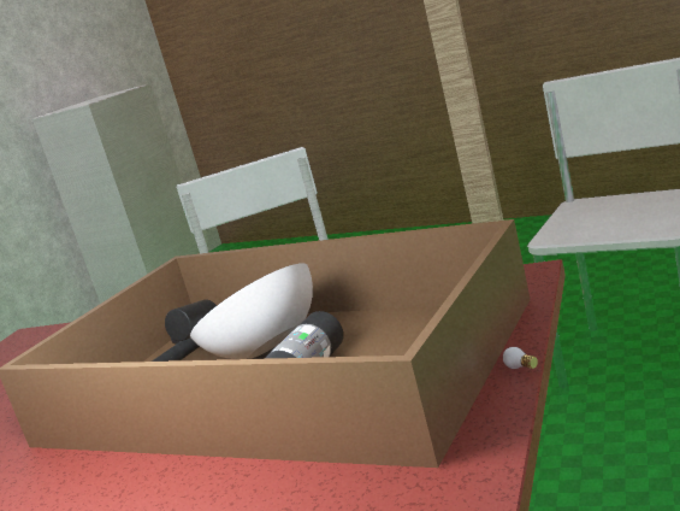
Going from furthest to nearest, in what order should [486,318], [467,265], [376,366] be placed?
[467,265] > [486,318] > [376,366]

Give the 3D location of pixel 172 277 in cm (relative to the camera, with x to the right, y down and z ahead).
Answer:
(-28.4, 3.8, 136.2)

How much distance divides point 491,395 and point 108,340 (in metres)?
0.610

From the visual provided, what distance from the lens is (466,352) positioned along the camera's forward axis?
89.8 cm

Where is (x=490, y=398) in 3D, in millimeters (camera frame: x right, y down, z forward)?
(169, 160, 905)

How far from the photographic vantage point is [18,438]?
3.715 ft

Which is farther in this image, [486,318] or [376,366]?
[486,318]

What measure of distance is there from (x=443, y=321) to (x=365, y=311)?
0.400 m

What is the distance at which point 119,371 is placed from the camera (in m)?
0.955

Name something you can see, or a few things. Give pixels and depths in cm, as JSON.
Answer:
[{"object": "cylinder", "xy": [187, 318], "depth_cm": 112.7}, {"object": "bulb", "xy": [518, 358], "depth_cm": 93.9}, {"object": "bowl", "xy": [258, 315], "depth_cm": 107.7}]

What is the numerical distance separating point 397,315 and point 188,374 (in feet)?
1.276

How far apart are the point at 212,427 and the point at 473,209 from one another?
6.339 feet

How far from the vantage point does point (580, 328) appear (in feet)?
9.105

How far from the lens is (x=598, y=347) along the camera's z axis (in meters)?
2.614

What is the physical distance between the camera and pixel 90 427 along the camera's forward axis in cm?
101.9

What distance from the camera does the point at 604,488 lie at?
6.394ft

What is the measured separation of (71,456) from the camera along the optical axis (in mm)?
1036
